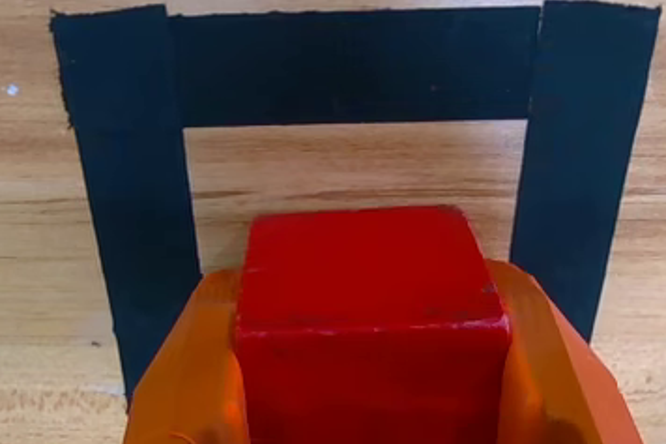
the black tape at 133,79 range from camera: 0.130 metres
